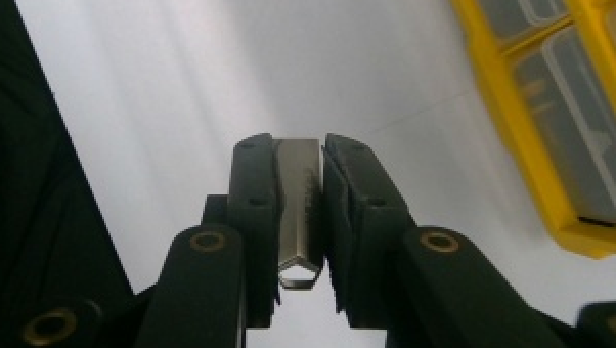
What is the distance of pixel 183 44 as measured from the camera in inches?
12.75

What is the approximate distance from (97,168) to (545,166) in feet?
1.030

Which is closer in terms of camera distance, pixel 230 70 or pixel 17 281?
pixel 230 70

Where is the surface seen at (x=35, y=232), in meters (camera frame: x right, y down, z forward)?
(-0.251, 0.054, 0.388)

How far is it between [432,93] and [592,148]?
0.116 m

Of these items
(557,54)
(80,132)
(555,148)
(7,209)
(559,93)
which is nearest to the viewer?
(557,54)

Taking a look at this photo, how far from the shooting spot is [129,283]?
0.330 meters

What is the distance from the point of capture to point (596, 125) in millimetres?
233

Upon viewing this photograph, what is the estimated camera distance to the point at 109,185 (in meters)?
0.323

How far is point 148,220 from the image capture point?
32.5cm

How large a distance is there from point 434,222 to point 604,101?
137mm

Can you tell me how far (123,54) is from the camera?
32.2 centimetres

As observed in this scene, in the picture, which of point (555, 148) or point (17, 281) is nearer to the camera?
point (555, 148)

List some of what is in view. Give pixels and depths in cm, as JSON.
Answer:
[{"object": "organizer", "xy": [588, 213], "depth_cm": 29.2}]

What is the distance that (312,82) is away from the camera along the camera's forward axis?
12.91 inches

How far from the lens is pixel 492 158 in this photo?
0.332 meters

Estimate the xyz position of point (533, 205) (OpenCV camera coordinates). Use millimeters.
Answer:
(159, 22, 333)

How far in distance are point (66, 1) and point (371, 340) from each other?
342 millimetres
